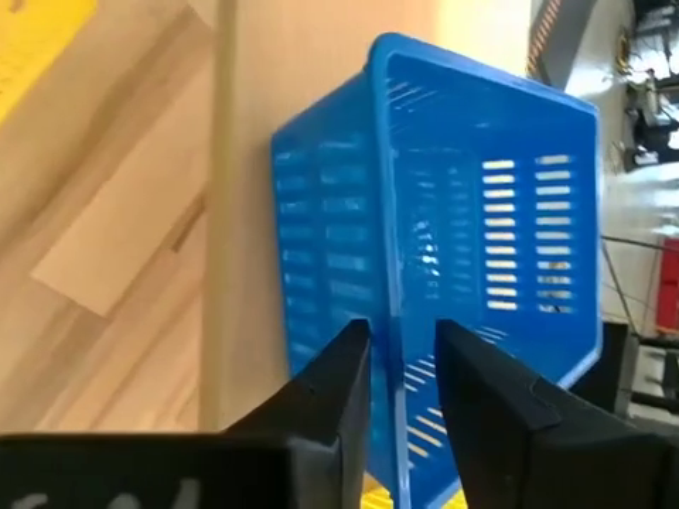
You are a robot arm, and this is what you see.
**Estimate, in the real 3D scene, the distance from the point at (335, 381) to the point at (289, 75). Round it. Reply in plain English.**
The distance is about 11 cm.

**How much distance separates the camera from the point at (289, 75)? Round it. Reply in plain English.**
Approximately 15 cm.

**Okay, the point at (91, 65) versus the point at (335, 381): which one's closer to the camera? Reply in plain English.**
The point at (335, 381) is closer to the camera.

